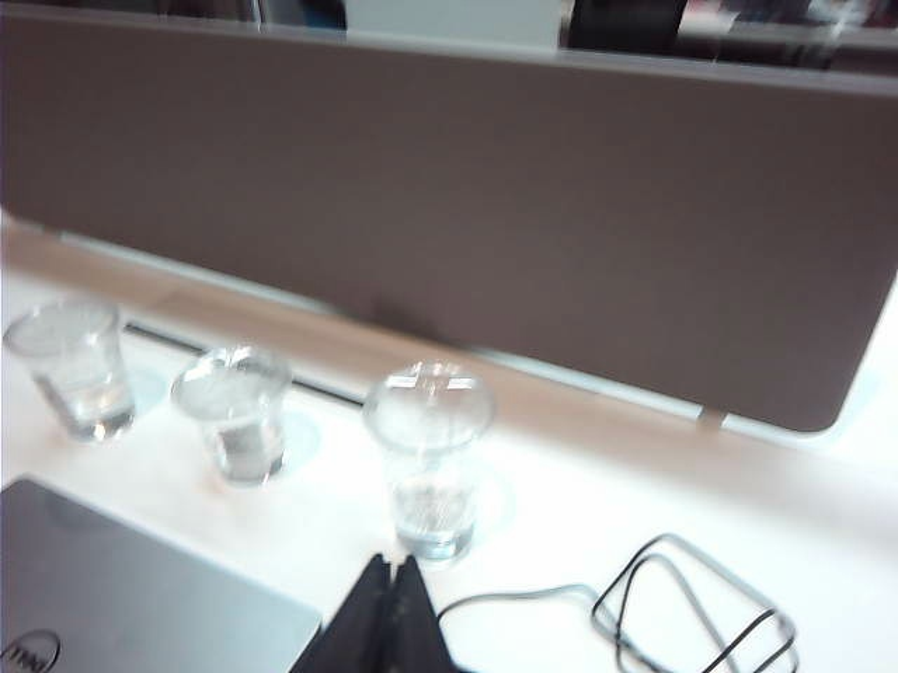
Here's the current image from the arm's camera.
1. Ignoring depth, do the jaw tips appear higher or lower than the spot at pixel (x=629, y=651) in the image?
higher
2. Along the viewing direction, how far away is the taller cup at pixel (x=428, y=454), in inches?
16.7
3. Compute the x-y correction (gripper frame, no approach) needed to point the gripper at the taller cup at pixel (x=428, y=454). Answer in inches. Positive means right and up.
-0.6, -8.2
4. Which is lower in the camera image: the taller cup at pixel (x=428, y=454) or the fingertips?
the fingertips
